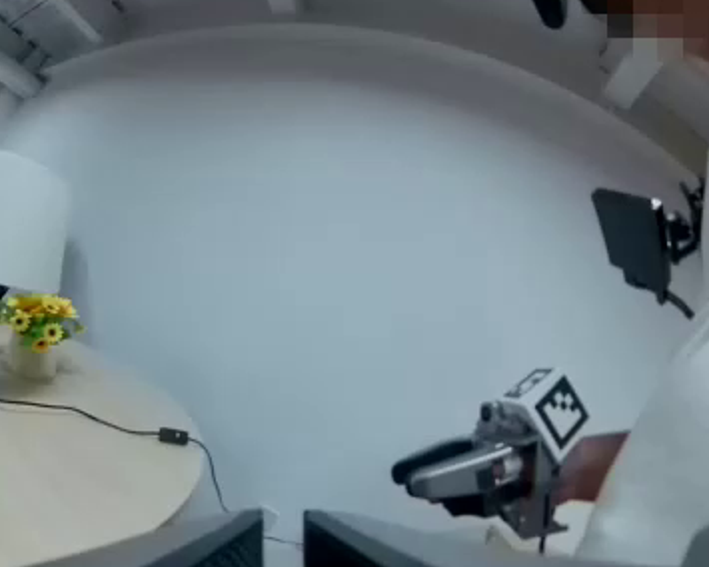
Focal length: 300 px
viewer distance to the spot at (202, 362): 39.4 inches
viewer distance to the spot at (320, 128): 50.5 inches
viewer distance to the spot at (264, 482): 34.4 inches
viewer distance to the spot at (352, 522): 3.2 inches
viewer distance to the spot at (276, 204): 46.4 inches
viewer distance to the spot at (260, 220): 45.7 inches
